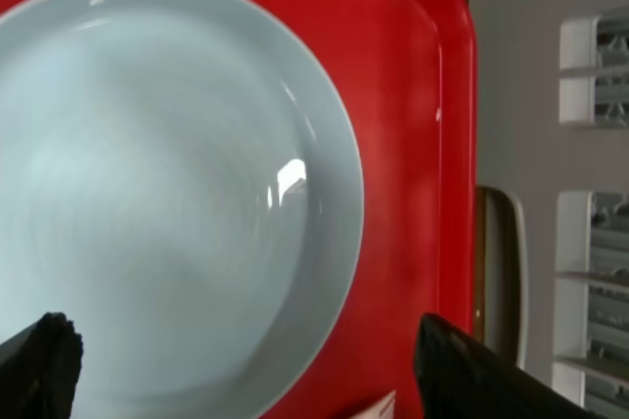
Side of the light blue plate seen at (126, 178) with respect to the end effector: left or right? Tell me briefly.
That's left.
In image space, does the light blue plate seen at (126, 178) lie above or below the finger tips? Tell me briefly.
In the 2D image, the light blue plate seen at (126, 178) is above the finger tips.
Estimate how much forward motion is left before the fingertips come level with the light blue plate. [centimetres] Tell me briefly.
Close to 9.0 cm.
